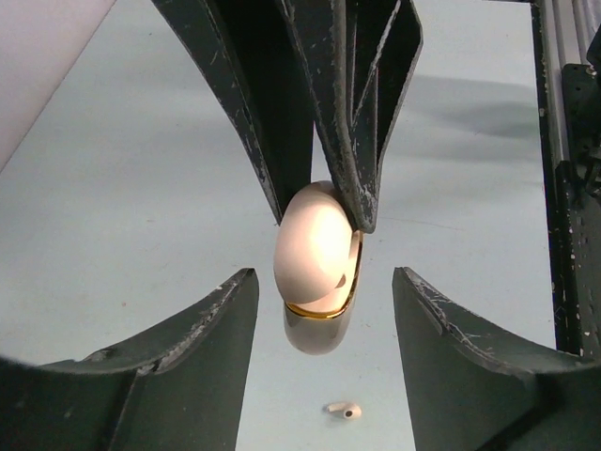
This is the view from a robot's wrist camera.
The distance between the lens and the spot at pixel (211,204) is 507 mm.
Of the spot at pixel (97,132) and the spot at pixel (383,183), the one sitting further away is the spot at pixel (97,132).
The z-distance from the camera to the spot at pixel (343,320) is 131 mm.
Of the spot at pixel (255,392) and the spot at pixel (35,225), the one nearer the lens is the spot at pixel (255,392).
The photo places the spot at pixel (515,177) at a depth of 478 mm.
